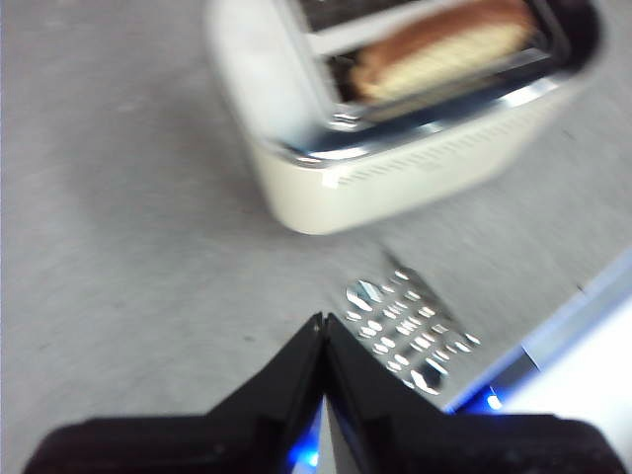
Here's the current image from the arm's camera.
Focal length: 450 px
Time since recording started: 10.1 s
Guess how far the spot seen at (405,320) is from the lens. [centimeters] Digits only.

42.0

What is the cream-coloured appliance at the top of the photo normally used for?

It is normally used for toasting bread.

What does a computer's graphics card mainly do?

It produces the images that are shown on the screen.

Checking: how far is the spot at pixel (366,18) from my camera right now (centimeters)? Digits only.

29.4

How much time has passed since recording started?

10.1 s

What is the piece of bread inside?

The bread is in a slot of the toaster.

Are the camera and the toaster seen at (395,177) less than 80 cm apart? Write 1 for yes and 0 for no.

1

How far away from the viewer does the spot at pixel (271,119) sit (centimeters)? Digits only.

27.2

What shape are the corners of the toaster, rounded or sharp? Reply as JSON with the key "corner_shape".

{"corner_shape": "rounded"}

